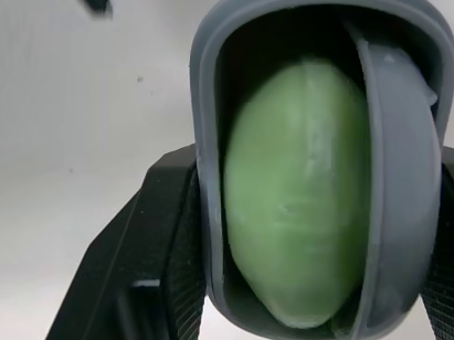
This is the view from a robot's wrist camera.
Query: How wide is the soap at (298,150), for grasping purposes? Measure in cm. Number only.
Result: 2.2
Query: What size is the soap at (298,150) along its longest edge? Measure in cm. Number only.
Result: 4.0
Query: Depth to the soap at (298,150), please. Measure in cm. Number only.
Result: 5.8
